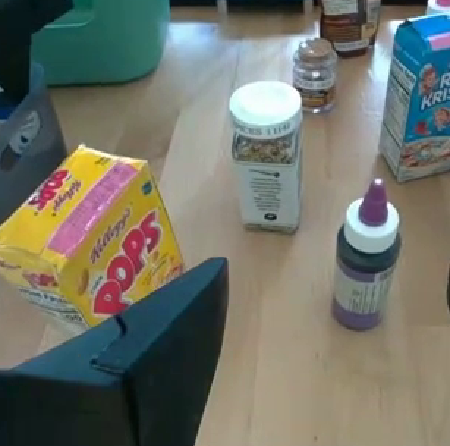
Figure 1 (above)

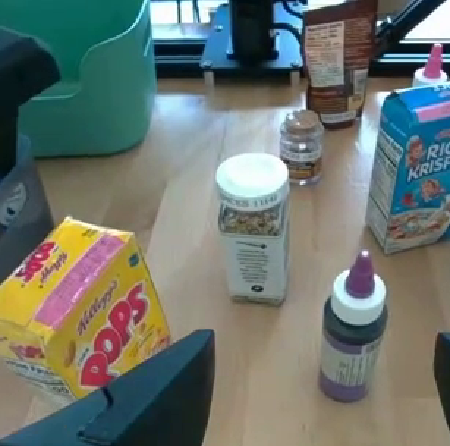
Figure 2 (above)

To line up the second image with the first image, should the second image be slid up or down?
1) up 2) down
1
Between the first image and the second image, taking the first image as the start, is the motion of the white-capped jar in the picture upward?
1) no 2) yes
1
